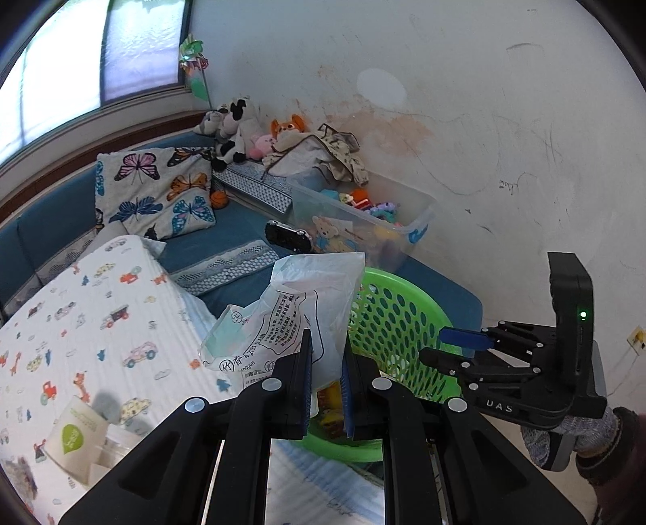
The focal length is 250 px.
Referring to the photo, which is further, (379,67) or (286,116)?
(286,116)

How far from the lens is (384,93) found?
67.0cm

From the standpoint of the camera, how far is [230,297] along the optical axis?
27.71 inches

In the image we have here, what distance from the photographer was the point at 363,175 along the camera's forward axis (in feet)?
2.720

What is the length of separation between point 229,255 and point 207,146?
0.679 m

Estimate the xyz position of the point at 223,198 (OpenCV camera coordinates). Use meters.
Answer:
(-0.471, -0.367, 1.086)

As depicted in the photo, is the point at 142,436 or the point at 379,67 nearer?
the point at 142,436

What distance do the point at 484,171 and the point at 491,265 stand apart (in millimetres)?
327

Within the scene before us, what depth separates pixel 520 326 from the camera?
18.9 centimetres

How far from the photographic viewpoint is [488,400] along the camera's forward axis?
0.391 feet

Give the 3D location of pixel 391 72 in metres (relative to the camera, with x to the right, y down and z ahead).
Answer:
(0.232, -0.681, 0.609)

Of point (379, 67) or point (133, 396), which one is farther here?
point (379, 67)

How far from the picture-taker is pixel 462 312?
728 millimetres

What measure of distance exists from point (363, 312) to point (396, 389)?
34.4 centimetres

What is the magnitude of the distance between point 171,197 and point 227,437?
1115 mm

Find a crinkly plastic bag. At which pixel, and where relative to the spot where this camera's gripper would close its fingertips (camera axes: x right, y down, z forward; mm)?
(306, 310), offset (-8, -17, -7)

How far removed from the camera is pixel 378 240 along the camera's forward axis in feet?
2.185

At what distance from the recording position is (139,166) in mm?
773
